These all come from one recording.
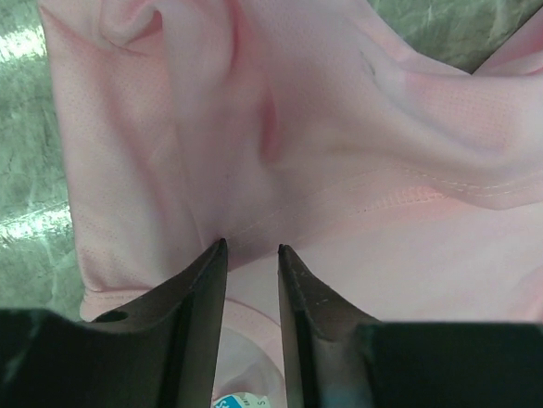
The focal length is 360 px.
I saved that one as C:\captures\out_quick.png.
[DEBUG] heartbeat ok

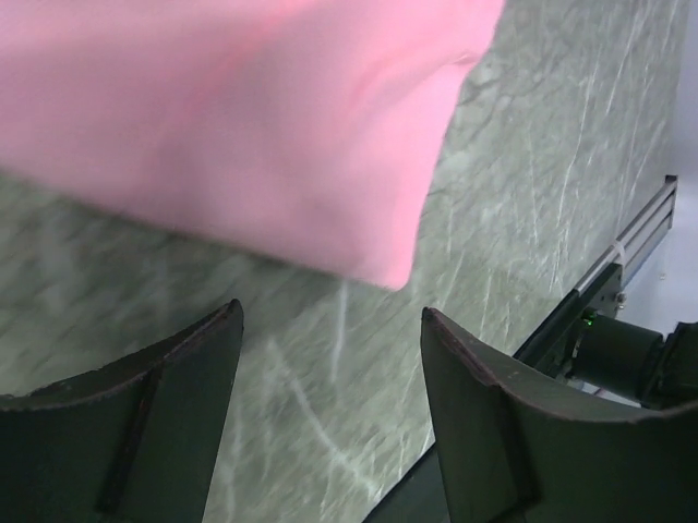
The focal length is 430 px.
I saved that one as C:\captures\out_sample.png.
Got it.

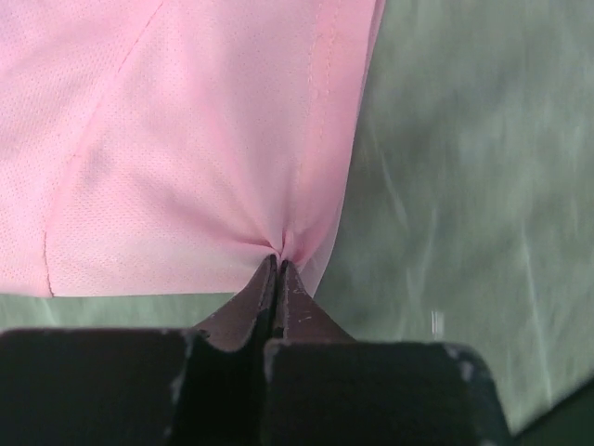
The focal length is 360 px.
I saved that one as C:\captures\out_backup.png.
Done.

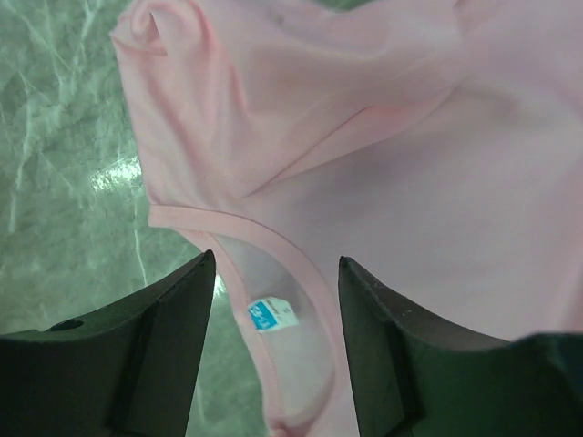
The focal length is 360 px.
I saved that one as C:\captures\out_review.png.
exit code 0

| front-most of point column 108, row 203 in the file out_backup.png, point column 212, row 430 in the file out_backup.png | point column 212, row 430 in the file out_backup.png |
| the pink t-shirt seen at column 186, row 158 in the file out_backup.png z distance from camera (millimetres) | 136 |
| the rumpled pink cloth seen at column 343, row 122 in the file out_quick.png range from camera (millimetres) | 111 |
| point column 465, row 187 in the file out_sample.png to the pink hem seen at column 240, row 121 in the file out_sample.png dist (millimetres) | 137 |
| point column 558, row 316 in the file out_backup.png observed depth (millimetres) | 166 |
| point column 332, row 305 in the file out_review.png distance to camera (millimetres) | 242 |
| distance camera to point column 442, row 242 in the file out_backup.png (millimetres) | 155 |
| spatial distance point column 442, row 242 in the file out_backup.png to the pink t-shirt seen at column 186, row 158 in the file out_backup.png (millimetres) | 111 |
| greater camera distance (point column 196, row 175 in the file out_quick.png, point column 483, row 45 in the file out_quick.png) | point column 483, row 45 in the file out_quick.png |
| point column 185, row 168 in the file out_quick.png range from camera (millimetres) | 132 |
